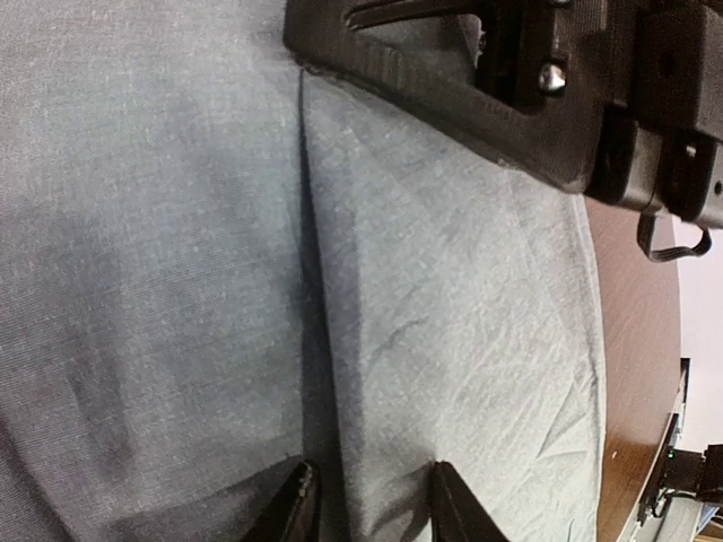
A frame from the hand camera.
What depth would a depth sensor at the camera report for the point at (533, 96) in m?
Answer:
0.080 metres
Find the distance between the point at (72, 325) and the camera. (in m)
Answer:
0.061 metres
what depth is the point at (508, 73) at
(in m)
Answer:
0.099 metres
